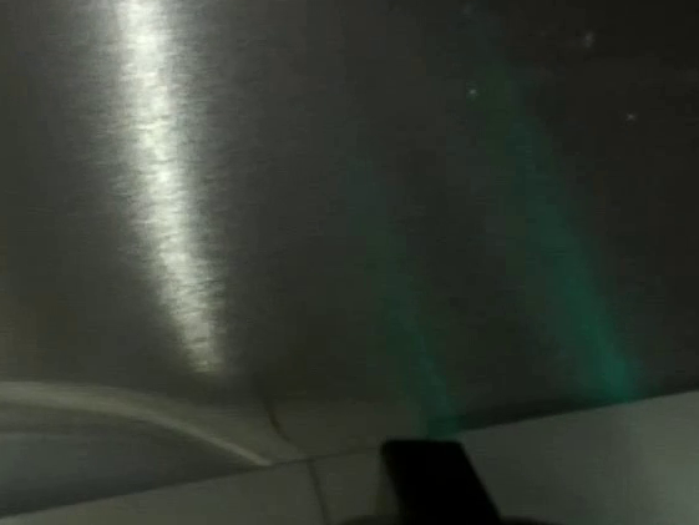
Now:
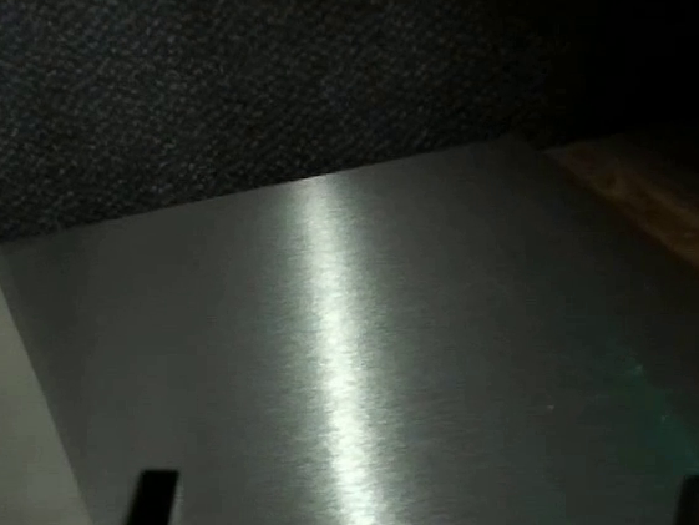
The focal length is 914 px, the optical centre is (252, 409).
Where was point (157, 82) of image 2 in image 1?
out of view
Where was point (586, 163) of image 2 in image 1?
out of view
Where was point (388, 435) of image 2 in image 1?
[239, 128]
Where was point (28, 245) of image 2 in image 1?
out of view
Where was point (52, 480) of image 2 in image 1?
out of view
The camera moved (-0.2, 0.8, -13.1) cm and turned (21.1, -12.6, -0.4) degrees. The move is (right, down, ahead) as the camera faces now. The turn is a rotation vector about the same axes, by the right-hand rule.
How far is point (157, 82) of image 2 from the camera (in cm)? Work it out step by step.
Match in image 1: out of view, so can't triangulate
Depth by eye ≈ 90.8 cm
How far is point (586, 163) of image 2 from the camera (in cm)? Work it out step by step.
Match in image 1: out of view, so can't triangulate
Depth by eye ≈ 77.3 cm
